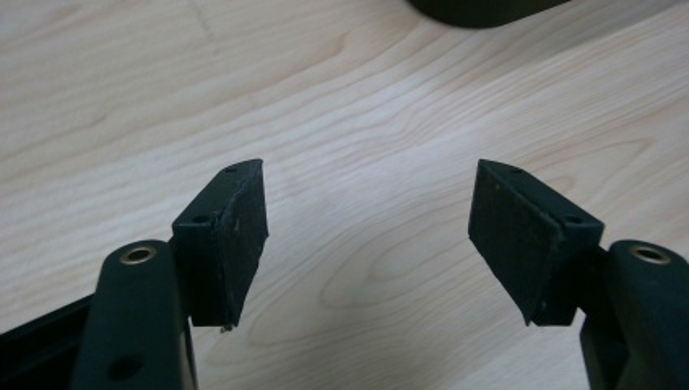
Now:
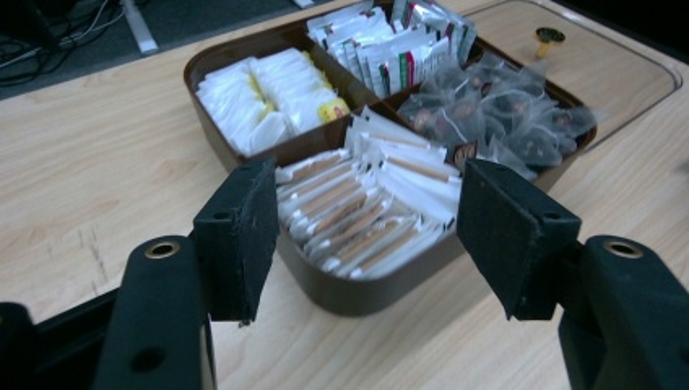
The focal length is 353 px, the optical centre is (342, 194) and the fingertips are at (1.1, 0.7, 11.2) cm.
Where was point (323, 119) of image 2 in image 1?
out of view
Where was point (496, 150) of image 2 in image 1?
out of view
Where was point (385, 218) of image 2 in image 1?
out of view
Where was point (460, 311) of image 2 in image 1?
[591, 36]
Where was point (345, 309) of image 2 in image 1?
[457, 21]
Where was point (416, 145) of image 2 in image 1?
out of view
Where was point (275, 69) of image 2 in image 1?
out of view
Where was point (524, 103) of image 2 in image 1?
out of view
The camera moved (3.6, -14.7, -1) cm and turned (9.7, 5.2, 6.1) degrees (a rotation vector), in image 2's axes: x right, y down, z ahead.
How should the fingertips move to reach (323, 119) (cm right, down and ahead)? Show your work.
Match in image 1: out of view, so can't triangulate
Depth by eye ≈ 30.5 cm
Right of the camera = (x − centre x) × depth ÷ focal length = (323 − 342) × 30.5 ÷ 353 = -1.6 cm
Down from the camera = (y − centre y) × depth ÷ focal length = (119 − 194) × 30.5 ÷ 353 = -6.5 cm
From the fingertips = (right, down, depth) − fingertips = (-1.6, -6.5, 30.5) − (1.1, 0.7, 11.2) = (-2.7, -7.2, 19.3) cm
Between the fingers? no
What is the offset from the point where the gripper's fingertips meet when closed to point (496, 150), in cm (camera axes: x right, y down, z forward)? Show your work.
Match in image 1: out of view, so can't triangulate
Depth by eye ≈ 25.0 cm
Right of the camera = (x − centre x) × depth ÷ focal length = (496 − 342) × 25.0 ÷ 353 = 10.9 cm
Down from the camera = (y − centre y) × depth ÷ focal length = (150 − 194) × 25.0 ÷ 353 = -3.1 cm
From the fingertips = (right, down, depth) − fingertips = (10.9, -3.1, 25.0) − (1.1, 0.7, 11.2) = (9.8, -3.8, 13.8) cm
Between the fingers? no
